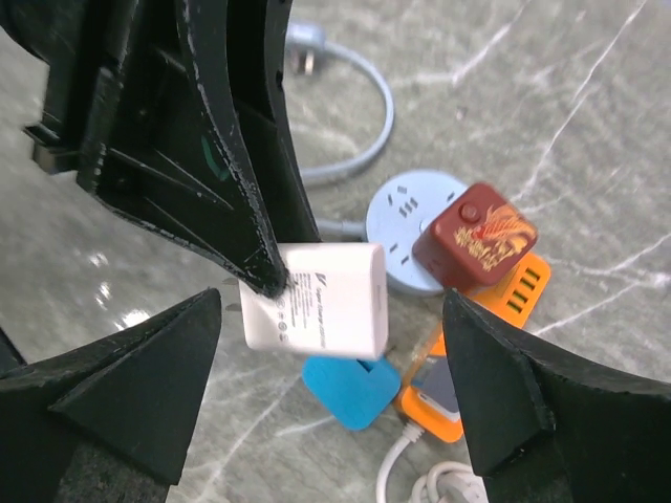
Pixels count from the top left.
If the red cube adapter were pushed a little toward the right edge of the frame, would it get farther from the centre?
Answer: yes
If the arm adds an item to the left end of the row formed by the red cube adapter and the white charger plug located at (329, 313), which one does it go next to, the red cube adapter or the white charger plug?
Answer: the white charger plug
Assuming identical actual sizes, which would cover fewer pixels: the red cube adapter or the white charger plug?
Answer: the red cube adapter
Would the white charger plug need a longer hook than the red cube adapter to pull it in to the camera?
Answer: no
